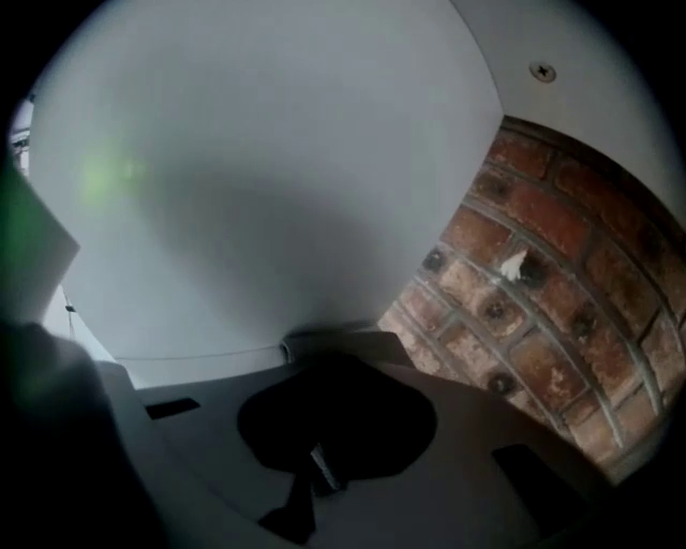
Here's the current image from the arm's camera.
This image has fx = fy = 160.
<question>distance between the point at column 443, row 182 and the point at column 209, row 336 in millimetres? Answer in JSON.</question>
<answer>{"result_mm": 159}</answer>
<question>distance between the point at column 409, row 327 and the point at column 398, row 220 in millimetres? Answer in JSON.</question>
<answer>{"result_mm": 195}</answer>
<question>distance between the point at column 322, row 258 and the point at column 371, row 307 in millimetres? Answer in JSON.</question>
<answer>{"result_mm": 77}</answer>
<question>Estimate the distance between the camera and the point at column 398, row 220. (in millimetres) Answer in JSON.</question>
<answer>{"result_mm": 82}</answer>
<question>Say whether the point at column 409, row 327 is located less than 90 mm from the camera that shot this. Answer in JSON.</question>
<answer>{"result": false}</answer>
